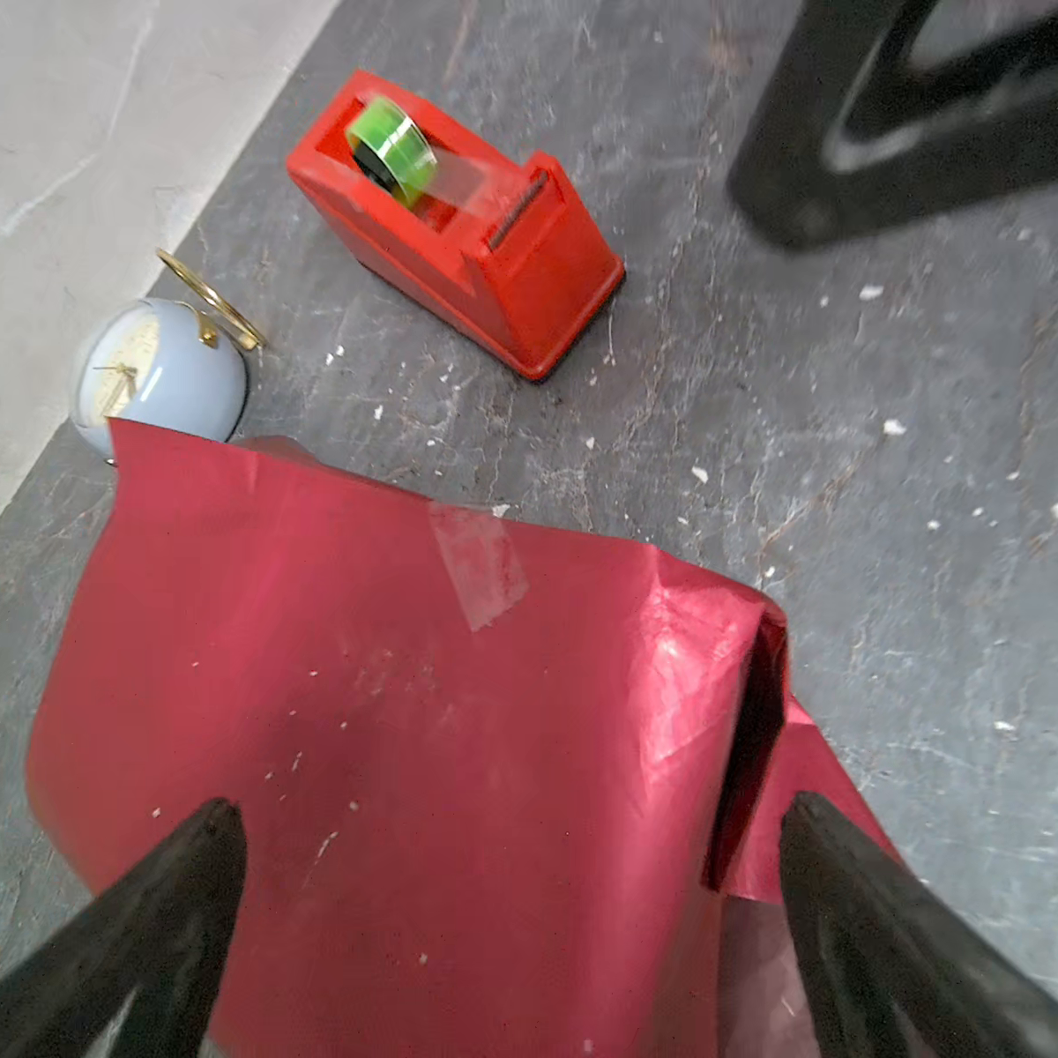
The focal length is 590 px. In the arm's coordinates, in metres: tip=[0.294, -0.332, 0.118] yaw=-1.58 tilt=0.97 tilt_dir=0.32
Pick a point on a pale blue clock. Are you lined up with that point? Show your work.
Pale blue clock: pixel (160, 376)
Where the gripper would land if lowered straight down: (566, 835)
Error right in the image ≈ -0.216 m
Error up in the image ≈ 0.186 m
Image right, in the arm's axes = (cos(yaw), sin(yaw)) = (cos(-1.58), sin(-1.58)) = (-0.009, -1.000)
Image up, in the arm's axes = (-sin(yaw), cos(yaw)) = (1.000, -0.009)
Move = error right × image right + error up × image up = -0.216 × (-0.009, -1.000) + 0.186 × (1.000, -0.009) = (0.188, 0.214) m
New position = tip + move = (0.294, -0.332) + (0.188, 0.214) = (0.482, -0.118) m
Length of the move = √(0.188² + 0.214²) = 0.285 m
Lined up (within 0.02 m)? 0.285 ≥ 0.02, so no
